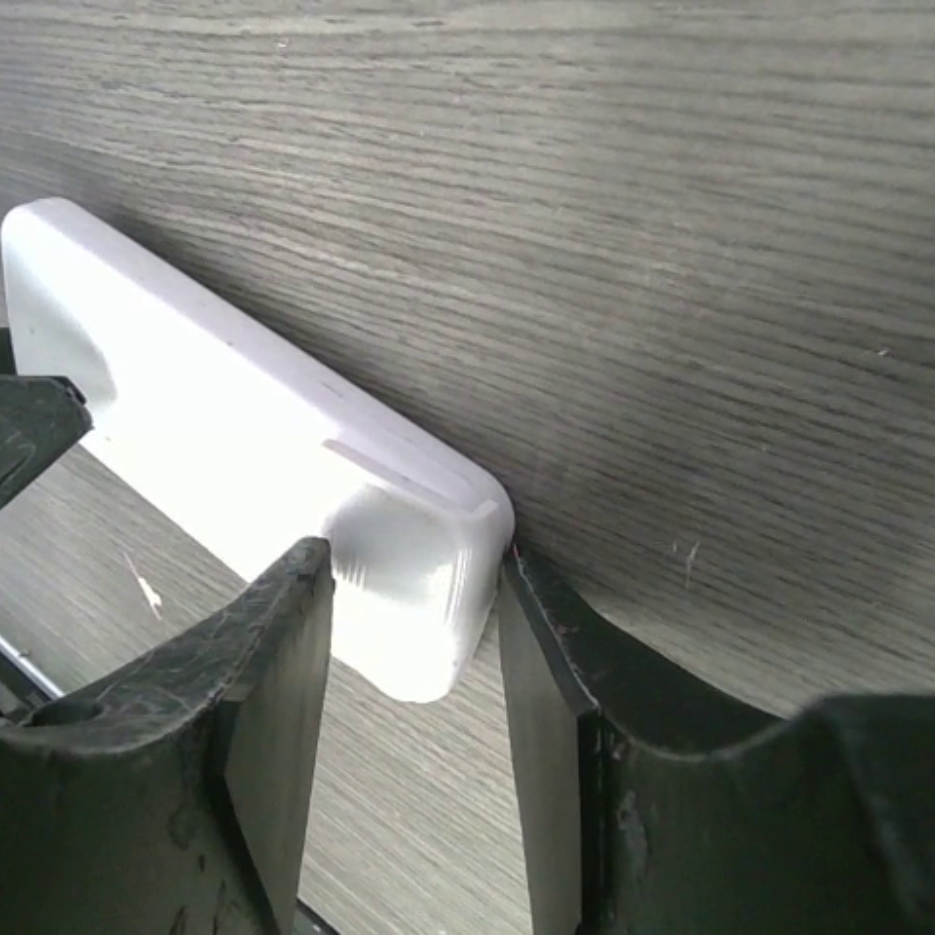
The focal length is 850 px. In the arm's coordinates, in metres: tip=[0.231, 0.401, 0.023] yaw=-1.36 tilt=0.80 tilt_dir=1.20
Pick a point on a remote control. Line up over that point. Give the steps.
Remote control: at (205, 419)
Where the gripper would land: (414, 565)
Offset right in the picture ≈ -0.050 m
Offset up in the picture ≈ 0.015 m
Picture right, in the arm's axes = (cos(yaw), sin(yaw)) = (cos(-1.36), sin(-1.36)) = (0.209, -0.978)
Picture up, in the arm's axes = (-sin(yaw), cos(yaw)) = (0.978, 0.209)
Move = offset right × picture right + offset up × picture up = -0.050 × (0.209, -0.978) + 0.015 × (0.978, 0.209) = (0.004, 0.052) m
New position = tip + move = (0.231, 0.401) + (0.004, 0.052) = (0.235, 0.453) m
Distance to move = √(0.004² + 0.052²) = 0.052 m
Already lined up (within 0.02 m)? 0.052 ≥ 0.02, so no
